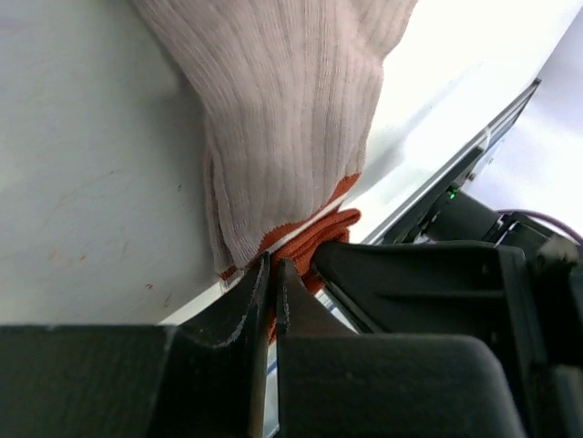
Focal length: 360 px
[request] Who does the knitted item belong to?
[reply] I can't tell from the photo.
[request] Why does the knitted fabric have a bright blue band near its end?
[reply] The band near its end is rusty orange-red, not blue.
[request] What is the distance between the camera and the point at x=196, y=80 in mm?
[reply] Roughly 72 mm
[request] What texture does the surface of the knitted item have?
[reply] It has a ribbed knit with fine parallel lines running along it.
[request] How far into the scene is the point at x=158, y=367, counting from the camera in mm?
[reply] Roughly 32 mm
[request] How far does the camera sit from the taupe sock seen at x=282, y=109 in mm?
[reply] Roughly 90 mm
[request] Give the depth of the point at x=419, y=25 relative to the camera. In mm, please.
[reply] Roughly 138 mm
